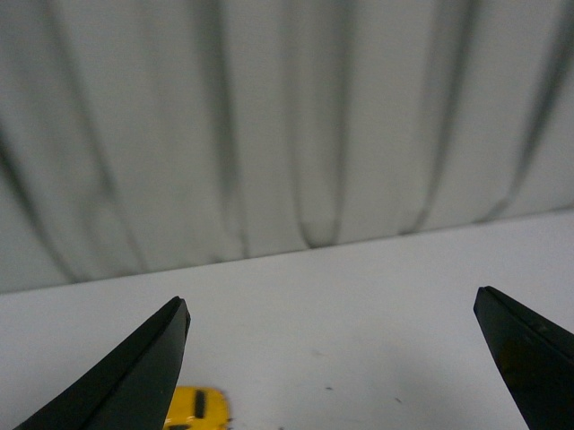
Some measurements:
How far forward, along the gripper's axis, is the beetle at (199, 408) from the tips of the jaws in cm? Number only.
12.0
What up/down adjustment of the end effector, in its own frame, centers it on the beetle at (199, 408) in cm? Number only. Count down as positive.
24.6
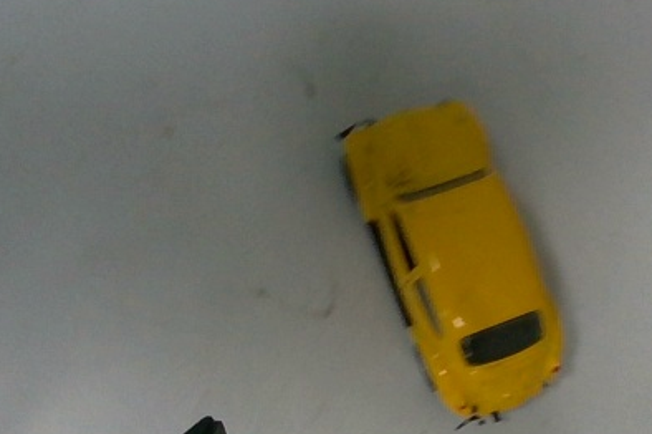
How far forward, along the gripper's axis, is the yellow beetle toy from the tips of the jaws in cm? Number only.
9.4
